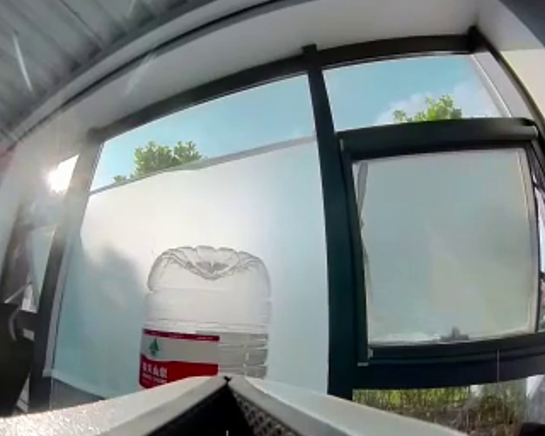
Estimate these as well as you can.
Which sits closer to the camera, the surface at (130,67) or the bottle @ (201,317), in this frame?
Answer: The bottle @ (201,317)
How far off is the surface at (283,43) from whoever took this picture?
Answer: 4.2 ft
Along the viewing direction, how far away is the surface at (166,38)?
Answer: 4.2 ft
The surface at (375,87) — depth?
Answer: 3.9 ft
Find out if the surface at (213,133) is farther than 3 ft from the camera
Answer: Yes
